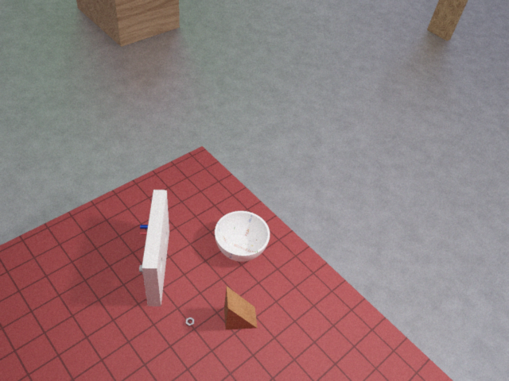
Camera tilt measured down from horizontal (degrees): 48°
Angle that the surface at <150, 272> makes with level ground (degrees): 90°
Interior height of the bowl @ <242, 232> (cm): 5.8 cm
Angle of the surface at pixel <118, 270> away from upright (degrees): 90°
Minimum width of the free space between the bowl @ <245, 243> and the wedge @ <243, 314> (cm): 9.5 cm
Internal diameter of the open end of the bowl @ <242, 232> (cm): 11.7 cm
